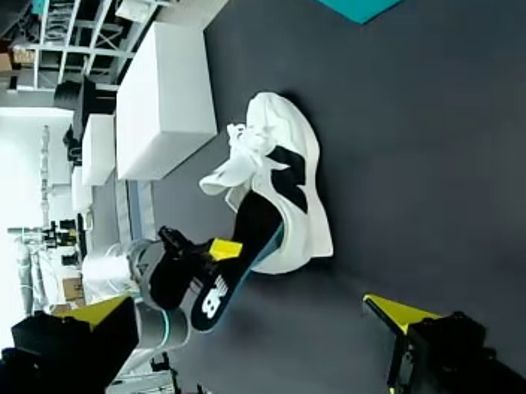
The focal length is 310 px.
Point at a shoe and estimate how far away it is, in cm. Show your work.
Position in the image: (275, 151)
Edge pixels: (236, 125), (318, 255)
Size in pixels = √((318 − 236)² + (255 − 125)²) = 154 px
Physical size ≈ 23.6 cm
Depth = focal length × physical size / size in pixels = 310 × 23.6 / 154 = 47.5 cm
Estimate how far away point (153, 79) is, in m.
0.65
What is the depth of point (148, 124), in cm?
66.8
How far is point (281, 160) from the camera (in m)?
0.45
